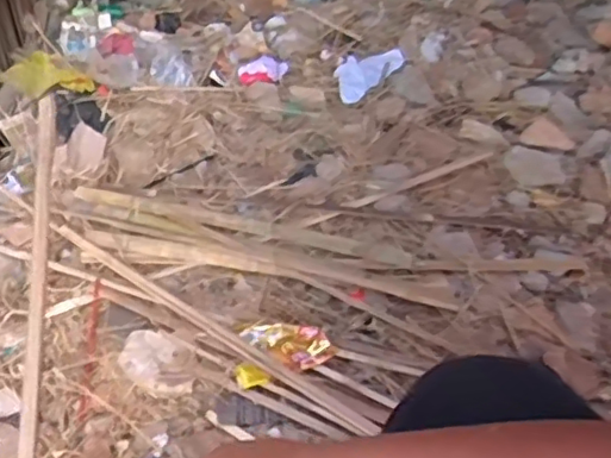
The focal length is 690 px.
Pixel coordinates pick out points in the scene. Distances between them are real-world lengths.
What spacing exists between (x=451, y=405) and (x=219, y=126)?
0.852 metres

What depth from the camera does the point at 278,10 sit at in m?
1.548

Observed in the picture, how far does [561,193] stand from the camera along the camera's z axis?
1.227m

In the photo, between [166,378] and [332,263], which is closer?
[166,378]

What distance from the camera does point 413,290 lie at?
1078mm

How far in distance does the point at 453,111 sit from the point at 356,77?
0.652ft

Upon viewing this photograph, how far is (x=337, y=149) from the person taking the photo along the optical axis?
4.124 ft

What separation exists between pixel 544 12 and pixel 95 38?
97.8cm

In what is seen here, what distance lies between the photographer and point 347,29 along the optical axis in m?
1.504

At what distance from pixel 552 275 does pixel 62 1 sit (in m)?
1.120

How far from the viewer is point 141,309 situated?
3.323 feet

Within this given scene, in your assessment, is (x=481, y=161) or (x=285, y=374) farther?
(x=481, y=161)

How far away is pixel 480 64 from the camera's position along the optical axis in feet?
4.579

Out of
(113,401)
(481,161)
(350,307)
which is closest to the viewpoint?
(113,401)

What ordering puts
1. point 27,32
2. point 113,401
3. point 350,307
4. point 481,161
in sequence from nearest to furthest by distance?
point 113,401, point 350,307, point 481,161, point 27,32

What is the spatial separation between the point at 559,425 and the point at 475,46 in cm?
112.0

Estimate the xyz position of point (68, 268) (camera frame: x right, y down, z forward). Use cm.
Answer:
(-37.4, 6.2, 106.2)

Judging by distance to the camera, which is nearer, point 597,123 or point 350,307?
point 350,307

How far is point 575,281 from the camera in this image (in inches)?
44.11

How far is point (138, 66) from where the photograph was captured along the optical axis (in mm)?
1353

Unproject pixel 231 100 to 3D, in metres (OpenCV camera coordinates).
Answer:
(-0.144, -0.249, 1.317)

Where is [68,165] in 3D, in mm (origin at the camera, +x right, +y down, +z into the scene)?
(-412, -109, 1161)

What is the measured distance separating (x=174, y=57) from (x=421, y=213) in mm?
571
